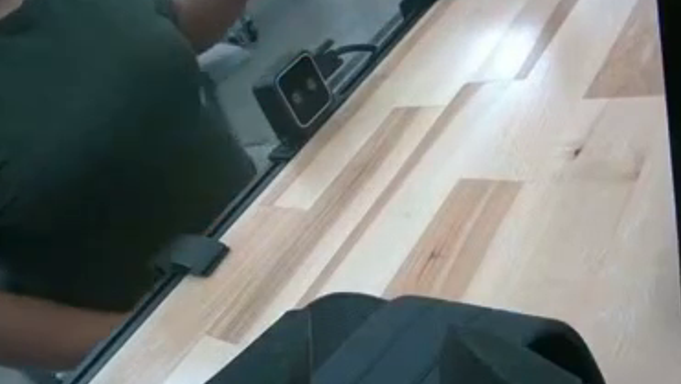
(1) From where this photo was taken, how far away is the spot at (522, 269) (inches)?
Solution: approx. 10.4 in
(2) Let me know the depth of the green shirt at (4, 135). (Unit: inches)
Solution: approx. 19.0 in
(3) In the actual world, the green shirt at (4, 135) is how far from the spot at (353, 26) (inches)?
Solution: approx. 13.2 in
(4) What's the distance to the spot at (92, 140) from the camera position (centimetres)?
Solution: approx. 51.4 cm
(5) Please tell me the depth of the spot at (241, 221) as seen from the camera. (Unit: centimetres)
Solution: approx. 40.0 cm
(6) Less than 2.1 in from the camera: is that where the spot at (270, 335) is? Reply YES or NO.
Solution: NO
